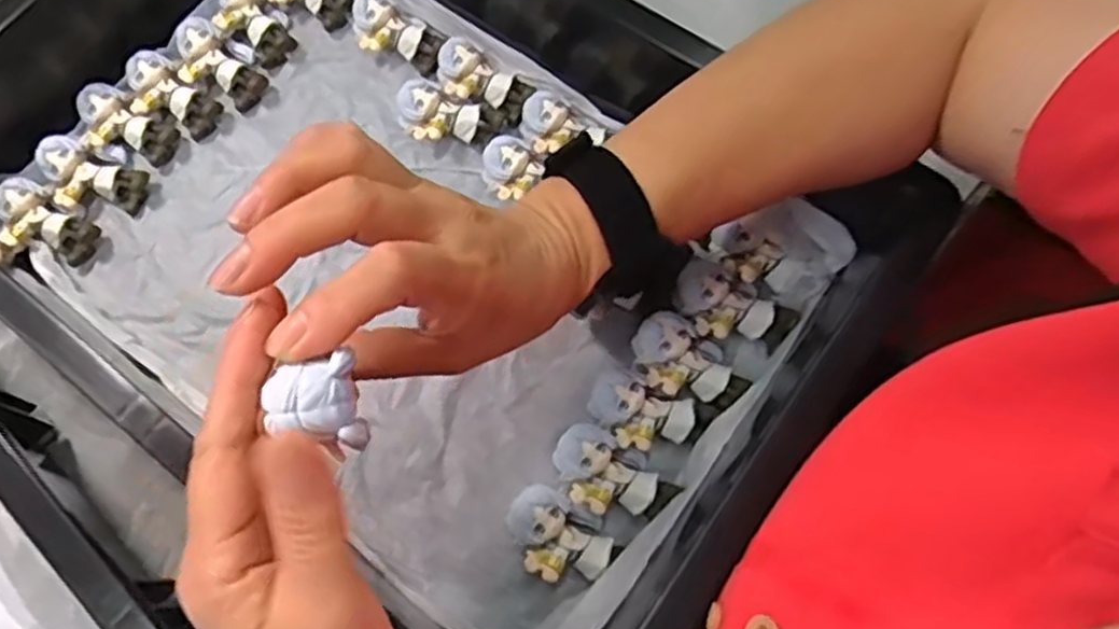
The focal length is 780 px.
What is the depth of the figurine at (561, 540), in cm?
37.3
